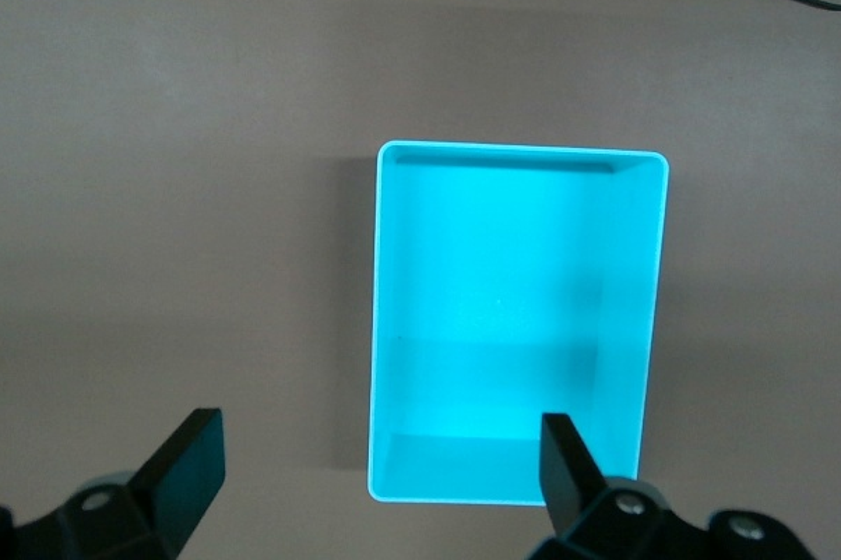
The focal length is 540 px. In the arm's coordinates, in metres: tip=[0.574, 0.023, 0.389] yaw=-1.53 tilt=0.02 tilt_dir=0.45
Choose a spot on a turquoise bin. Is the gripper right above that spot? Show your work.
Turquoise bin: at (520, 252)
Going straight down, the gripper lands at: (410, 246)
Error right in the image ≈ 0.113 m
Error up in the image ≈ -0.007 m
Image right, in the arm's axes = (cos(yaw), sin(yaw)) = (cos(-1.53), sin(-1.53)) = (0.041, -0.999)
Image up, in the arm's axes = (-sin(yaw), cos(yaw)) = (0.999, 0.041)
Move = error right * image right + error up * image up = 0.113 * (0.041, -0.999) + (-0.007) * (0.999, 0.041) = (-0.002, -0.113) m
New position = tip + move = (0.574, 0.023) + (-0.002, -0.113) = (0.572, -0.090) m
Distance to move = sqrt((-0.002)^2 + (-0.113)^2) = 0.113 m
Lined up (within 0.02 m)? 0.113 >= 0.02, so no
